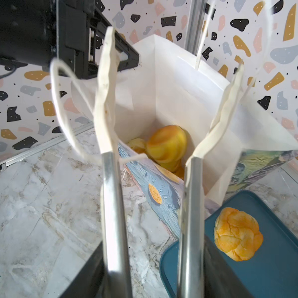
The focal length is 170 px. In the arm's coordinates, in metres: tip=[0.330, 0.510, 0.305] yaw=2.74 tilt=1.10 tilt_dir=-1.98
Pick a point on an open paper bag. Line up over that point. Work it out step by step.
Open paper bag: pixel (179, 85)
Where the gripper would land: (151, 267)
Gap right in the image ≈ 0.037 m
Gap up in the image ≈ 0.198 m
Image right, in the arm's axes = (cos(yaw), sin(yaw)) = (cos(2.74), sin(2.74)) = (-0.920, 0.391)
Image up, in the arm's axes = (-sin(yaw), cos(yaw)) = (-0.391, -0.920)
Move = gap right * image right + gap up * image up = 0.037 * (-0.920, 0.391) + 0.198 * (-0.391, -0.920) = (-0.111, -0.168) m
New position = tip + move = (0.330, 0.510) + (-0.111, -0.168) = (0.219, 0.342) m
Length of the move = sqrt((-0.111)^2 + (-0.168)^2) = 0.201 m
Lined up before moving (within 0.02 m)? 0.201 >= 0.02, so no
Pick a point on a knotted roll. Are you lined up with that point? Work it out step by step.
Knotted roll: pixel (237, 233)
Where the gripper would land: (151, 267)
Gap right in the image ≈ 0.158 m
Gap up in the image ≈ 0.047 m
Image right, in the arm's axes = (cos(yaw), sin(yaw)) = (cos(2.74), sin(2.74)) = (-0.920, 0.391)
Image up, in the arm's axes = (-sin(yaw), cos(yaw)) = (-0.391, -0.920)
Move = gap right * image right + gap up * image up = 0.158 * (-0.920, 0.391) + 0.047 * (-0.391, -0.920) = (-0.164, 0.019) m
New position = tip + move = (0.330, 0.510) + (-0.164, 0.019) = (0.166, 0.529) m
Length of the move = sqrt((-0.164)^2 + 0.019^2) = 0.165 m
Lined up (within 0.02 m)? 0.165 >= 0.02, so no
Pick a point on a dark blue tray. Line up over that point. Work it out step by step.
Dark blue tray: pixel (282, 271)
Where the gripper would land: (151, 267)
Gap right in the image ≈ 0.251 m
Gap up in the image ≈ -0.006 m
Image right, in the arm's axes = (cos(yaw), sin(yaw)) = (cos(2.74), sin(2.74)) = (-0.920, 0.391)
Image up, in the arm's axes = (-sin(yaw), cos(yaw)) = (-0.391, -0.920)
Move = gap right * image right + gap up * image up = 0.251 * (-0.920, 0.391) + (-0.006) * (-0.391, -0.920) = (-0.229, 0.104) m
New position = tip + move = (0.330, 0.510) + (-0.229, 0.104) = (0.101, 0.614) m
Length of the move = sqrt((-0.229)^2 + 0.104^2) = 0.252 m
Lined up before moving (within 0.02 m)? 0.252 >= 0.02, so no
